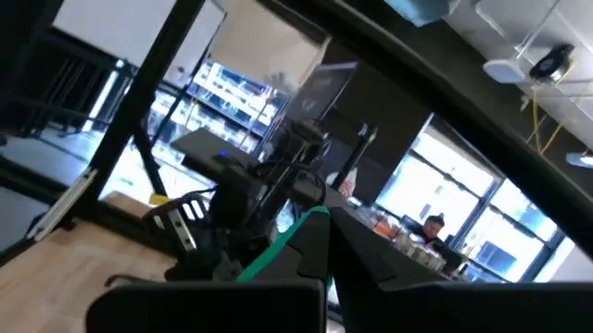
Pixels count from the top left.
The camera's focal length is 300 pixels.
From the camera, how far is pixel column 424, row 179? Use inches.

Estimated at 137.5 in.

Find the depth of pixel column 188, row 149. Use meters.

The depth is 0.988 m.

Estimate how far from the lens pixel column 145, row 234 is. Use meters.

Roughly 0.657 m from the viewpoint.

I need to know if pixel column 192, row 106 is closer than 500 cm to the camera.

Yes

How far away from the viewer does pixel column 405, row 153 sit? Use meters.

Roughly 3.491 m from the viewpoint.

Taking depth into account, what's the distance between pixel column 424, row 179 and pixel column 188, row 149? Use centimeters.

The distance is about 309.0 cm.

